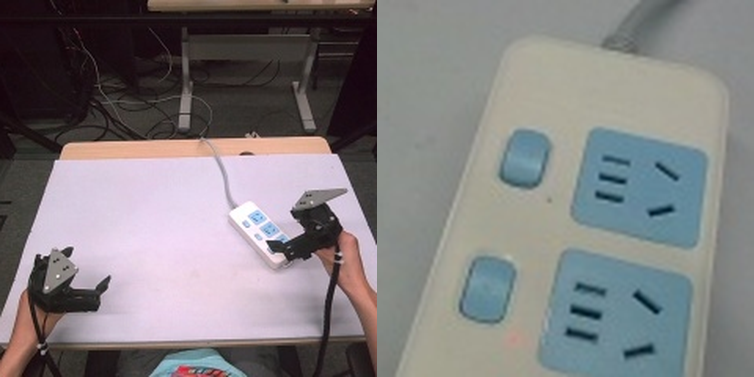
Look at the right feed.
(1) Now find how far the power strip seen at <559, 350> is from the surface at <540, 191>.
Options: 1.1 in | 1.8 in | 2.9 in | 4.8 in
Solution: 1.8 in
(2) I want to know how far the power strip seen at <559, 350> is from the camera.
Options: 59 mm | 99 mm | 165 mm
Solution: 165 mm
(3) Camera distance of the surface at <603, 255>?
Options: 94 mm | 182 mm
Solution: 182 mm
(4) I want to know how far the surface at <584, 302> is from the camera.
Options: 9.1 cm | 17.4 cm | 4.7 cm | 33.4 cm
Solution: 17.4 cm
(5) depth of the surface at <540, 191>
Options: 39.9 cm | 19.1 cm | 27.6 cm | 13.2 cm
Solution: 19.1 cm
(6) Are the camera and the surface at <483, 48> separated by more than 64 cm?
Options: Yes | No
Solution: No
